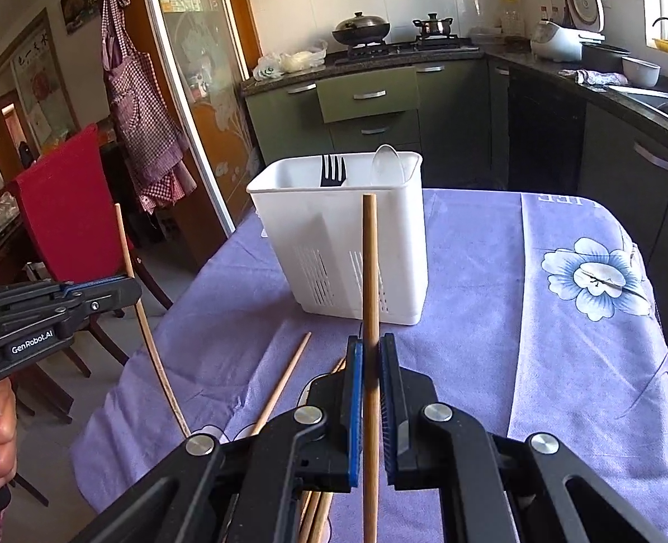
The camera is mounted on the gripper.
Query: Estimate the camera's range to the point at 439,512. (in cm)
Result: approx. 19.3 cm
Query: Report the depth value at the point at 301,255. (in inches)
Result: approx. 12.3 in
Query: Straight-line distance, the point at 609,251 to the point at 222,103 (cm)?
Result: approx. 159.0 cm
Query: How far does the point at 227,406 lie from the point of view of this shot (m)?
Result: approx. 0.304 m
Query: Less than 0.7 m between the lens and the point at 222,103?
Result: no
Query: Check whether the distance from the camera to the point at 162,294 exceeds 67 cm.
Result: yes
